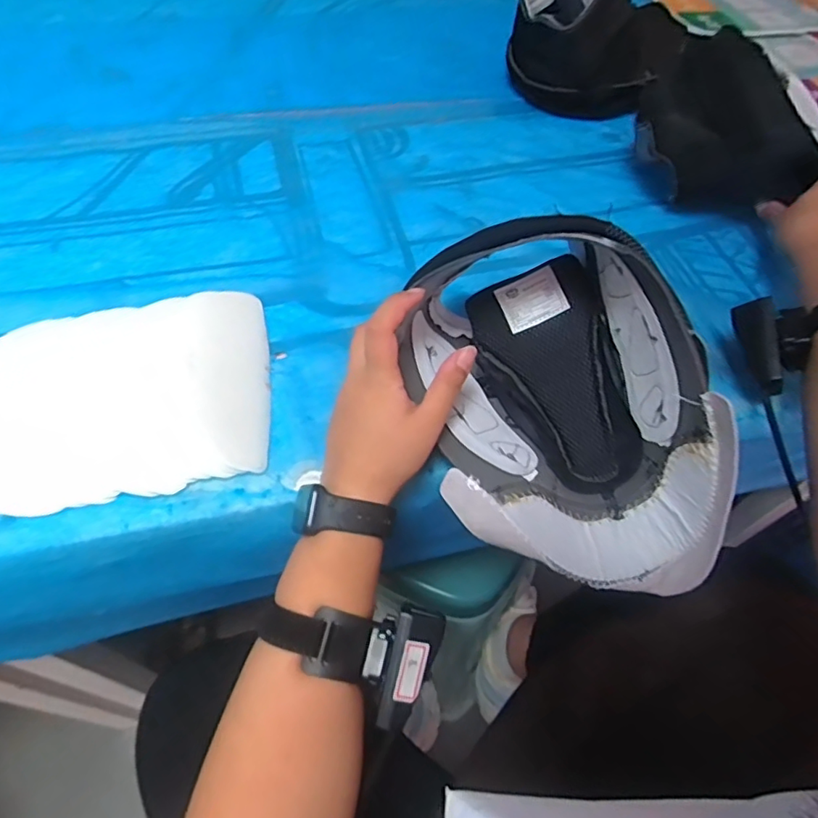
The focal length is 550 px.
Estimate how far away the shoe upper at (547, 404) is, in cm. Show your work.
Opposite edges: (571, 214), (571, 580)
Real size: about 24.0 cm
Apparent size = 580 - 214 = 366 px
Distance = focal length * real size / apparent size = 550 * 24.0 / 366 = 36.1 cm
